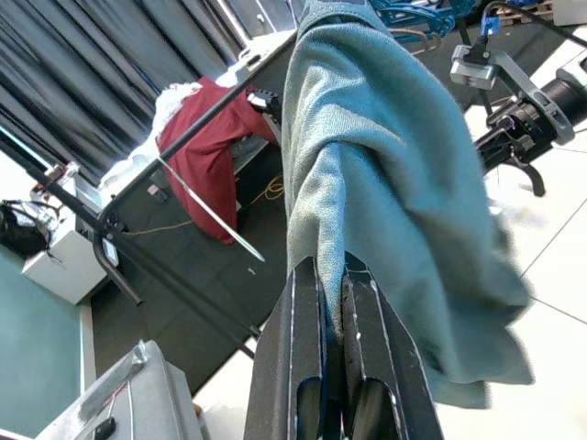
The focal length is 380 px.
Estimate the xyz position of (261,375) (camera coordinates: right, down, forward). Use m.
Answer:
(-0.007, 0.029, 0.068)

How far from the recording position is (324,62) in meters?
0.126

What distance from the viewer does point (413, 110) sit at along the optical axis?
0.412ft

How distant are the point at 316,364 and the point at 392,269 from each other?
71mm

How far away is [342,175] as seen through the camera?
113mm

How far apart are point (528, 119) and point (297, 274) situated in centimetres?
38.3

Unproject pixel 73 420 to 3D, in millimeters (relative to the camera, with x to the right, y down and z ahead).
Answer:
(-650, 593, 1070)

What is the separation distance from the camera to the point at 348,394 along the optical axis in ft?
0.223

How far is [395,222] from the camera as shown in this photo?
0.409 feet

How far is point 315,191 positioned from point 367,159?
24 mm

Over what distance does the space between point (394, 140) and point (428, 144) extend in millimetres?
21

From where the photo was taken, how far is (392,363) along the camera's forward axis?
2.62 inches

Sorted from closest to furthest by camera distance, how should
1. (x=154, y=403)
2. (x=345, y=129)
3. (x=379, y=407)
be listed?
(x=379, y=407)
(x=345, y=129)
(x=154, y=403)

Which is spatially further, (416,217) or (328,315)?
(416,217)

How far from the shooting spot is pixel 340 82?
0.120 metres

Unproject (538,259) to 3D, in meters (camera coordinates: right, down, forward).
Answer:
(0.695, 0.125, 1.067)

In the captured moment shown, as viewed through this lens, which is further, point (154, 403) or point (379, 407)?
point (154, 403)

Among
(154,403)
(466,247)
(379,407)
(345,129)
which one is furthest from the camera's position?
(154,403)

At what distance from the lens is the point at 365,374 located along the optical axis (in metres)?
0.064

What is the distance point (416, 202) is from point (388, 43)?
0.053 m

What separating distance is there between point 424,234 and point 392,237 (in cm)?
1.8

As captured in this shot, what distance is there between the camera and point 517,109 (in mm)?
379

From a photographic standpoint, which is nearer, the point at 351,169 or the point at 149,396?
the point at 351,169
